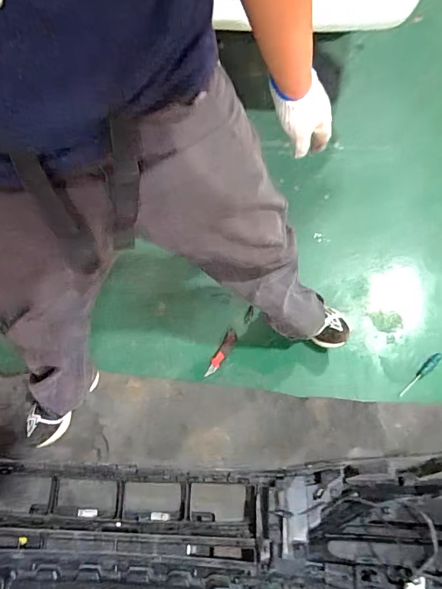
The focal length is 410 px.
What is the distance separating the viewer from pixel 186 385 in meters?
1.19

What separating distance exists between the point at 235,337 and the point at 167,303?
26.4 centimetres

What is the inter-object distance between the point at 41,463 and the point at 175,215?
2.731 feet

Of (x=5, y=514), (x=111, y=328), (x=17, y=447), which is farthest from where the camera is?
(x=111, y=328)

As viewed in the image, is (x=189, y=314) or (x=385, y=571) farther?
(x=189, y=314)

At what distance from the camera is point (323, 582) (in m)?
0.85

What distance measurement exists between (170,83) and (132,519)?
3.160 feet

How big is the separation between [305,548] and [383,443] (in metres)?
0.38

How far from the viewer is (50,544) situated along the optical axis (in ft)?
3.10

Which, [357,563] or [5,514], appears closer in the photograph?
[357,563]

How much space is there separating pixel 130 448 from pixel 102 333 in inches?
14.75

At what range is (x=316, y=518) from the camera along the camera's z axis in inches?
35.29

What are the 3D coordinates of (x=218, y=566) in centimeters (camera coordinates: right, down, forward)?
(-0.7, 65.2, 90.2)

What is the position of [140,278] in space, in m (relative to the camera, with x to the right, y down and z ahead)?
(-0.271, -0.042, 1.406)

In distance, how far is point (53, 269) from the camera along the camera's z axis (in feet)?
2.09

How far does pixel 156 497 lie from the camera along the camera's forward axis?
1017 mm

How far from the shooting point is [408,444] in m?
1.10

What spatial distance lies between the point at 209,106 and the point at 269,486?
0.83 metres

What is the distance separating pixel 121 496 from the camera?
100.6cm

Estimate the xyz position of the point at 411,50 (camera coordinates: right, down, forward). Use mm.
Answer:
(803, -1003, 1925)

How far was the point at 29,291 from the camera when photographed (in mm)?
626

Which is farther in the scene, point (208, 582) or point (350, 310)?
point (350, 310)

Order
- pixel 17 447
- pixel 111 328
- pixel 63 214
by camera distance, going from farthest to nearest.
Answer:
1. pixel 111 328
2. pixel 17 447
3. pixel 63 214
